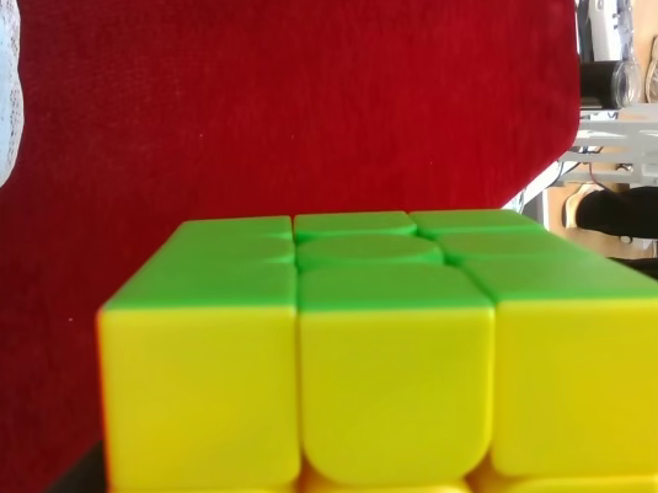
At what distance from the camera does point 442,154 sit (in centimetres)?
57.5

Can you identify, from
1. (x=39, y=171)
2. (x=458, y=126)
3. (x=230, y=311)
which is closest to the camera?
(x=230, y=311)

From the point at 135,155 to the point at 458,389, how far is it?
1.006ft

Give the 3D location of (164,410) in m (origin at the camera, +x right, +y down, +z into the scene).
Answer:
(-0.015, 0.015, 0.070)

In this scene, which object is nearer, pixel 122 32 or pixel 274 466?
pixel 274 466

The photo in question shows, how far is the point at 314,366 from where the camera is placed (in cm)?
6.9

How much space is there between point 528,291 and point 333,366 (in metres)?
0.020

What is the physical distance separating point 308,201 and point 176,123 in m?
0.109

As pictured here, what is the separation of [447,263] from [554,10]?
692 mm

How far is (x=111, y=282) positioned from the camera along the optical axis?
1.147 ft

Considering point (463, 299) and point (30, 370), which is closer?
point (463, 299)

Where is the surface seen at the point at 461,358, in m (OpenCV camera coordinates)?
(0.012, 0.010, 0.069)

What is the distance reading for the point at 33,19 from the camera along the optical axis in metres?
0.310

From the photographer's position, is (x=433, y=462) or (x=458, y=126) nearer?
(x=433, y=462)

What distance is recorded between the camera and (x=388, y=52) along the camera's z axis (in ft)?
1.664

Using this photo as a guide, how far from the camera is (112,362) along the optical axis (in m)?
0.069

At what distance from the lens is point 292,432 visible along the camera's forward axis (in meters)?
0.070

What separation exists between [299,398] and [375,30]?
45.3 centimetres

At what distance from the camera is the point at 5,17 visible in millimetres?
201

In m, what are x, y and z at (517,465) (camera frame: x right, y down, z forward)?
(0.018, 0.021, 0.072)

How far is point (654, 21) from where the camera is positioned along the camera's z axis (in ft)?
8.592

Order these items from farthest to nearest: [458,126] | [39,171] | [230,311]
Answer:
[458,126], [39,171], [230,311]

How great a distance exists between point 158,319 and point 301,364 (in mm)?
14
